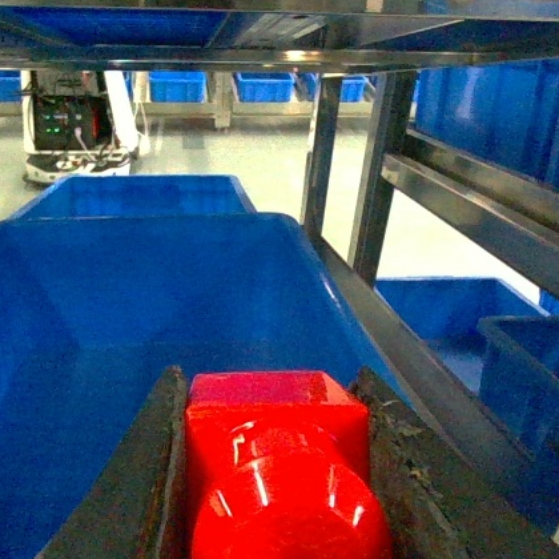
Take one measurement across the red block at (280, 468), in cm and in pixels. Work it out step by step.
Physical span ≈ 2.9 cm
Opposite edges: (187, 470), (369, 467)
Span in the image = √((369 - 187)² + (470 - 467)²) = 182 px
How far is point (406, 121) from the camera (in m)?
0.94
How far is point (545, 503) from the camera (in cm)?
34.9
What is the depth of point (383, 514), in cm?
7.4
